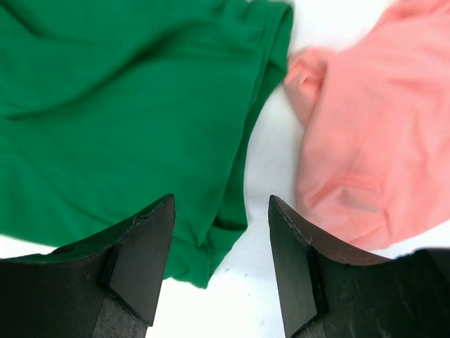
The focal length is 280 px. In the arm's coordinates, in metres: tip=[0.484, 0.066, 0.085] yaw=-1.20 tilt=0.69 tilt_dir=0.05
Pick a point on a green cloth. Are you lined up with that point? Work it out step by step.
Green cloth: pixel (131, 100)
Spot straight below the gripper: (206, 178)
Gap right in the image ≈ -0.047 m
Gap up in the image ≈ 0.054 m
Image right, in the arm's axes = (cos(yaw), sin(yaw)) = (cos(-1.20), sin(-1.20)) = (0.362, -0.932)
Image up, in the arm's axes = (-sin(yaw), cos(yaw)) = (0.932, 0.362)
Move = gap right · image right + gap up · image up = -0.047 · (0.362, -0.932) + 0.054 · (0.932, 0.362) = (0.033, 0.063) m
New position = tip + move = (0.484, 0.066) + (0.033, 0.063) = (0.517, 0.129) m
Length of the move = √(0.033² + 0.063²) = 0.071 m
Lined up (within 0.02 m)? 0.071 ≥ 0.02, so no
